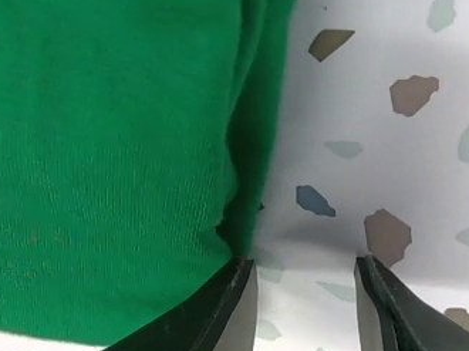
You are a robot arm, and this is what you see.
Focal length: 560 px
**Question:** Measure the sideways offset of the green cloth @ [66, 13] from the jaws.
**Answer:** Something like 0.044 metres left.

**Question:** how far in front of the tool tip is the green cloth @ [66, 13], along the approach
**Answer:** About 0.010 metres, forward only.

